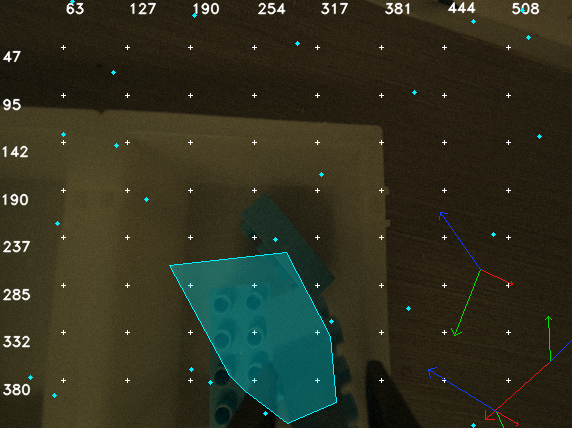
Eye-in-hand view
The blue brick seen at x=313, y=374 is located 13 mm from the end effector's fingertips.
